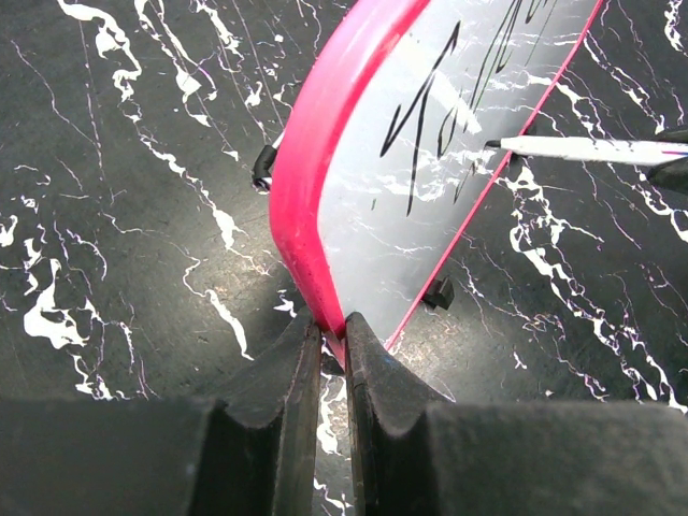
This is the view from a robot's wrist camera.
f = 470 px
Q1. Where does the marker @ (576,149) sit, left or right, with respect to the gripper?
Options: right | left
A1. right

Q2. If the gripper moves 6 centimetres in the direction it points, is it still short of the marker @ (576,149), or not?
Options: Yes | No
A2. Yes

